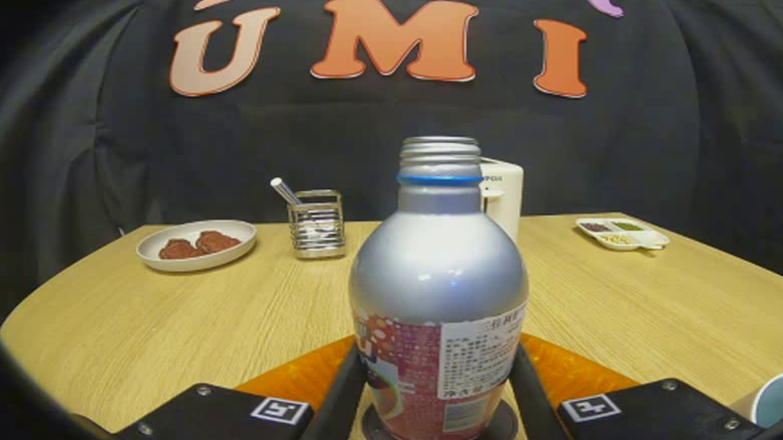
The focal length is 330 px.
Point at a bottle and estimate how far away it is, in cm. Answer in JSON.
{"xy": [438, 268], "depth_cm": 9.6}
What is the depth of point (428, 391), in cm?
10.3
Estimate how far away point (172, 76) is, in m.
0.479
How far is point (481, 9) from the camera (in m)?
0.515
